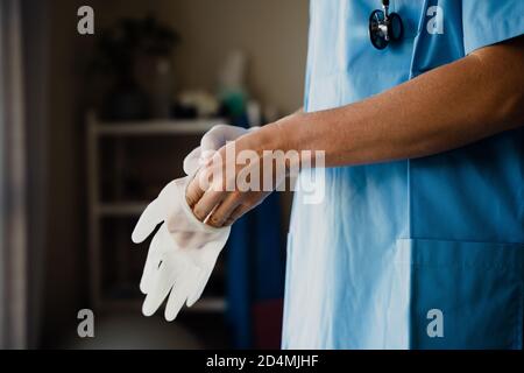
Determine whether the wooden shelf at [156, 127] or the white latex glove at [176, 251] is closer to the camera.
The white latex glove.
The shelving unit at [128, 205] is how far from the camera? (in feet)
8.8 feet.
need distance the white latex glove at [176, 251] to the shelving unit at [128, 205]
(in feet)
4.4 feet.
